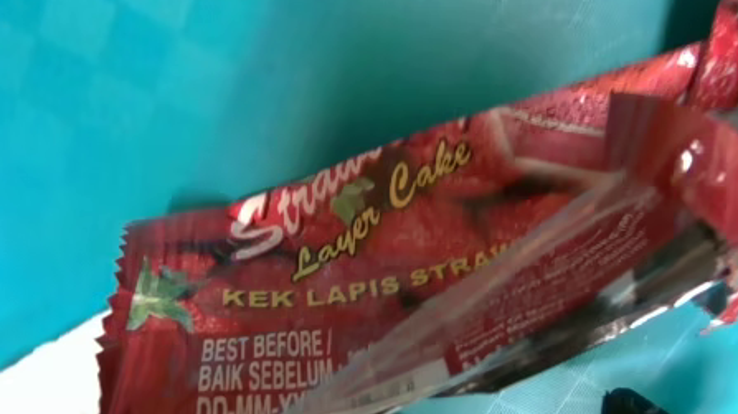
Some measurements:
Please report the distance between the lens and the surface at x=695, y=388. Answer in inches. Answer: Approx. 4.0 in.
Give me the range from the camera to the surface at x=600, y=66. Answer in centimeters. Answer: Approx. 9.1 cm.
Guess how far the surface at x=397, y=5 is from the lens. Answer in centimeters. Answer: Approx. 9.4 cm.
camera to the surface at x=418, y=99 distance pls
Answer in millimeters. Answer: Approx. 97 mm.
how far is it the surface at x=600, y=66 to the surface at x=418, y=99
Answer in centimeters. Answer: Approx. 3.2 cm.
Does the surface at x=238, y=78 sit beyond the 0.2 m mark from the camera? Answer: No.
